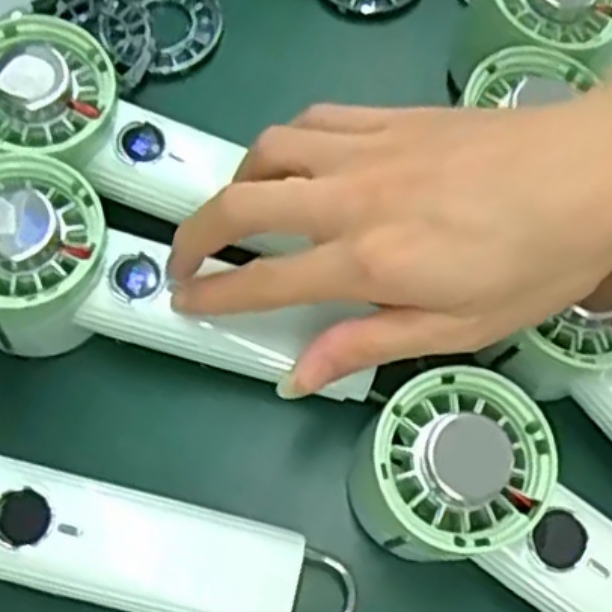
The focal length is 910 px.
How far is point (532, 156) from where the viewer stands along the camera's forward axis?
11.36 inches

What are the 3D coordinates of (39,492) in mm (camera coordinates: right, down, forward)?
(-95, 67, 324)

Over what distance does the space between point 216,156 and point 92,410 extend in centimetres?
12.0

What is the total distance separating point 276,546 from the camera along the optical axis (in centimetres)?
33.5

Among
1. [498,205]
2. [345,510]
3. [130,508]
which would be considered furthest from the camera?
[345,510]

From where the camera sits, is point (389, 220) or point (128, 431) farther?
point (128, 431)

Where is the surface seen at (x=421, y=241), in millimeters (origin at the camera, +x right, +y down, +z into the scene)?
(37, -21, 294)

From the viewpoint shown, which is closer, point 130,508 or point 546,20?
point 130,508

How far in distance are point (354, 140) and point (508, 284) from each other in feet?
0.257

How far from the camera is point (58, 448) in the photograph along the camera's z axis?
0.367 m

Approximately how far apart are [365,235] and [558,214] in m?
0.062

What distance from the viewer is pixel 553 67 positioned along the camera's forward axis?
14.78 inches

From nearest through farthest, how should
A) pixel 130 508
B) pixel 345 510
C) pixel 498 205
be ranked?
pixel 498 205 → pixel 130 508 → pixel 345 510

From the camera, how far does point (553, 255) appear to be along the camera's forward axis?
0.944ft

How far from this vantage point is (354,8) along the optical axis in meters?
0.461

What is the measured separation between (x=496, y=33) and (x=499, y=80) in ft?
0.126

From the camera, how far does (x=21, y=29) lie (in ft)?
1.227

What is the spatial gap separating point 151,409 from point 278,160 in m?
0.122

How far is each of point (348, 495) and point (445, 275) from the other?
115 millimetres

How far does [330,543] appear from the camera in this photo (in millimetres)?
357

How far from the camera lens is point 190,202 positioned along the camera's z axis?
0.384 meters

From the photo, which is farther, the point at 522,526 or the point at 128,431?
the point at 128,431

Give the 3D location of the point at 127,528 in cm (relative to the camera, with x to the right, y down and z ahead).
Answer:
(-6.5, 8.0, 32.6)
